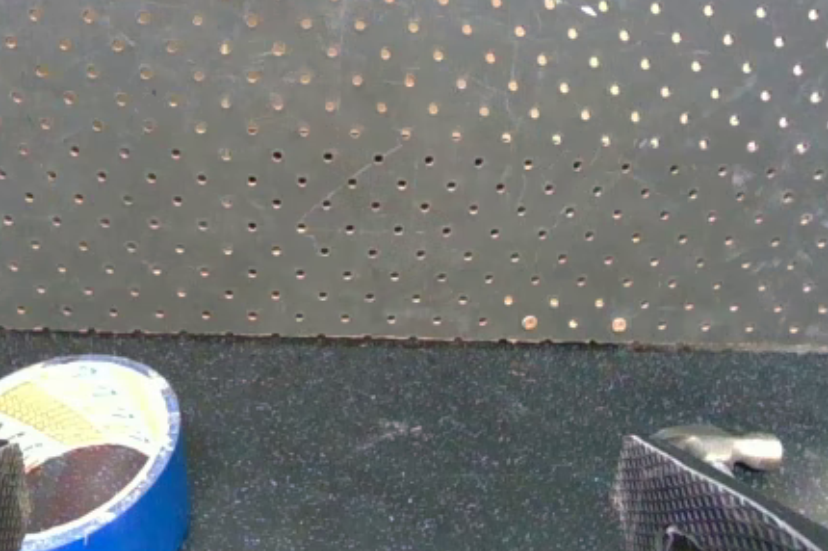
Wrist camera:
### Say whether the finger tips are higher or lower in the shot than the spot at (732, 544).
Higher

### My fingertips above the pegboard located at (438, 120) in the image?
No

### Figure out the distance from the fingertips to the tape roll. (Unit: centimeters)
20.7 centimetres

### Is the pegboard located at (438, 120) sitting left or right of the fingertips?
Right

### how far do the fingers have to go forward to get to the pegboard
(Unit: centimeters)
23.3 centimetres

